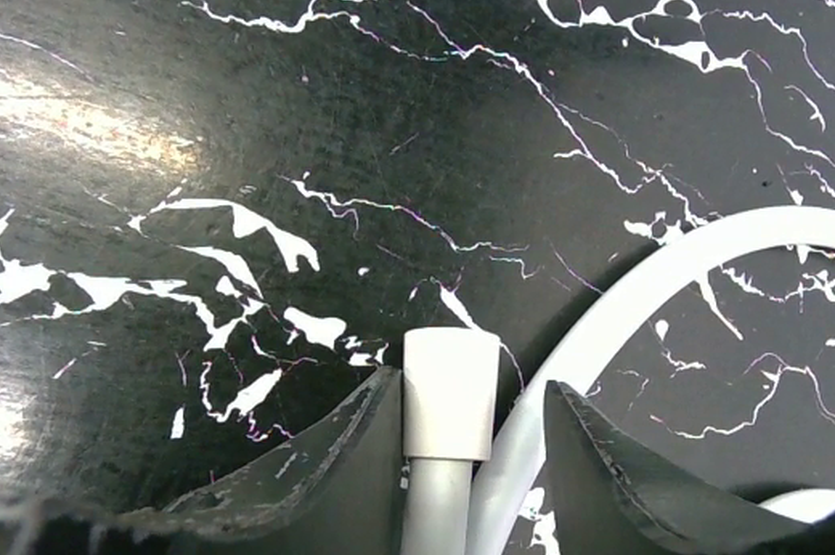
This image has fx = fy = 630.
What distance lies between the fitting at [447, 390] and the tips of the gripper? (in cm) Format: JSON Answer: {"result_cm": 0.8}
